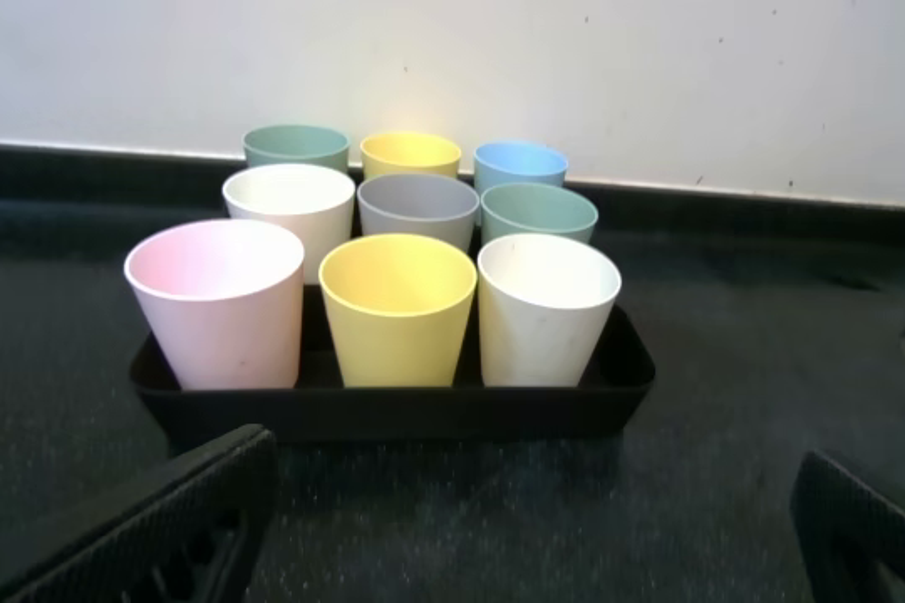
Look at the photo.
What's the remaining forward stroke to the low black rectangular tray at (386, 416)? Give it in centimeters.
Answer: ~14.0 cm.
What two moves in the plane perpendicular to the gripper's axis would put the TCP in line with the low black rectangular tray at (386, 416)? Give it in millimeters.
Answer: Left by 69 mm, down by 95 mm.
